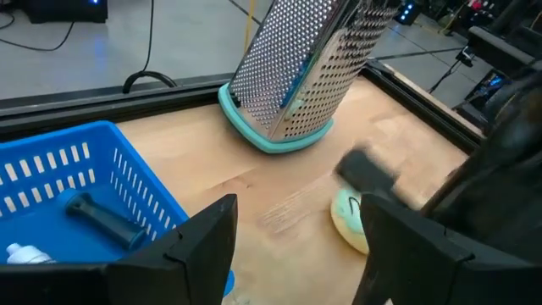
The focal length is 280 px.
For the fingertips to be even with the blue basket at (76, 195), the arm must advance 8.0cm.
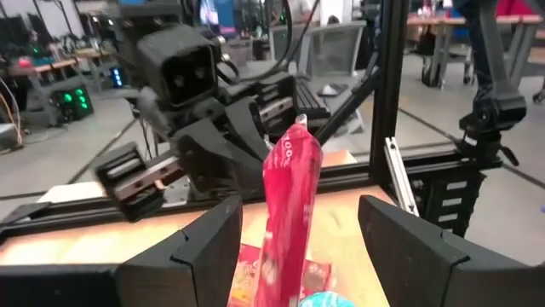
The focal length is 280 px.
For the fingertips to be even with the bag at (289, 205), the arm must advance 2.3cm.
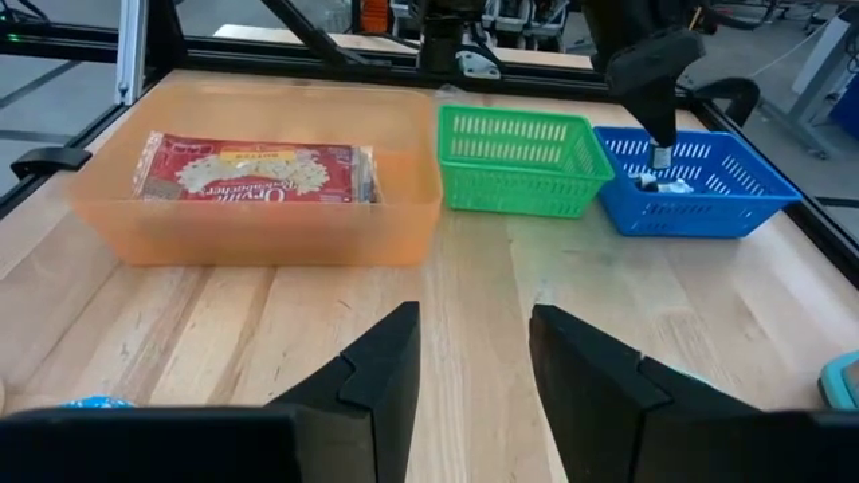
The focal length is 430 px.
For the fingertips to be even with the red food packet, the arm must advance 25.7cm.
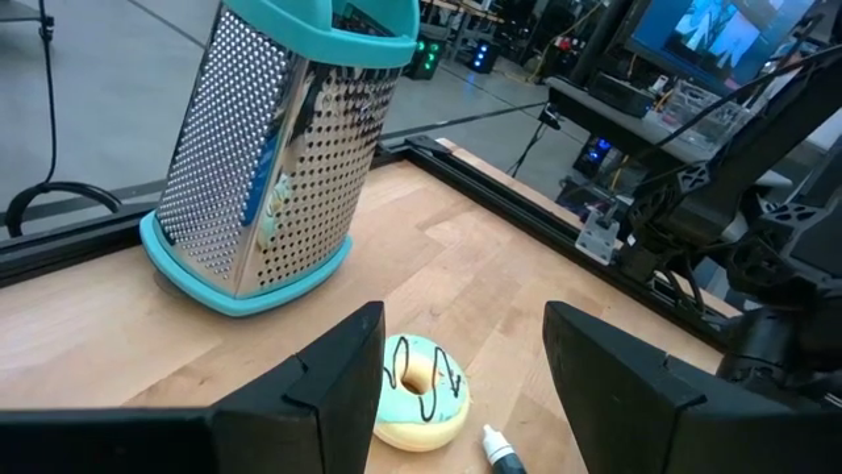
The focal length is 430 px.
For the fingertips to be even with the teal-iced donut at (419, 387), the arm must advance 14.1cm.
